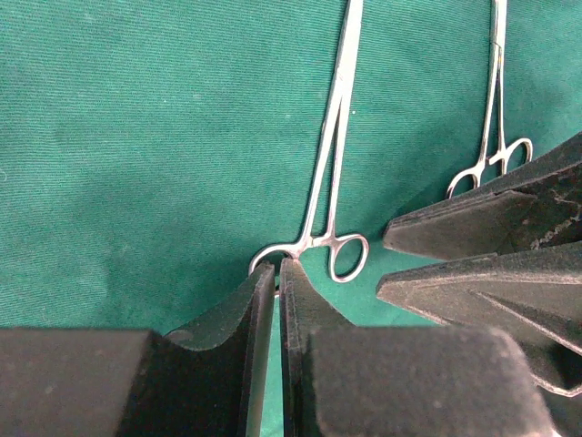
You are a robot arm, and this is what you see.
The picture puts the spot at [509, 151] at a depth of 19 cm.
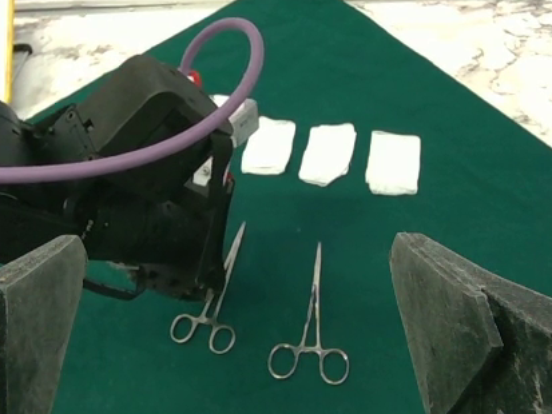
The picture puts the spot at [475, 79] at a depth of 57 cm.
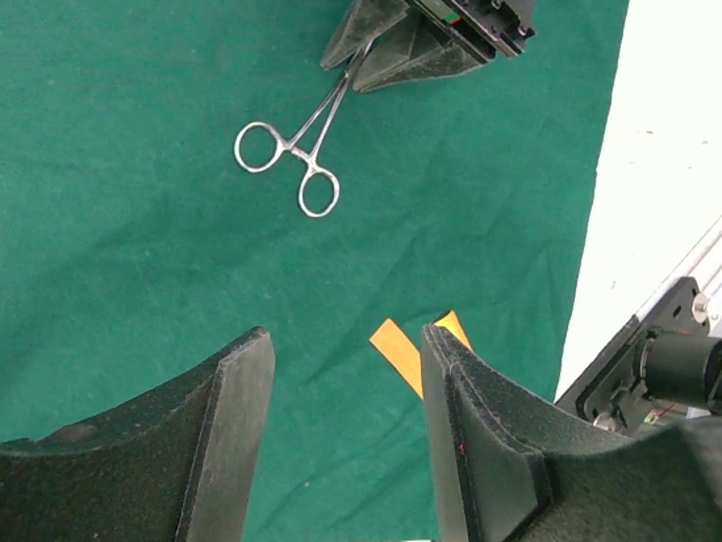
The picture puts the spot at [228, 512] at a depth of 10 cm.
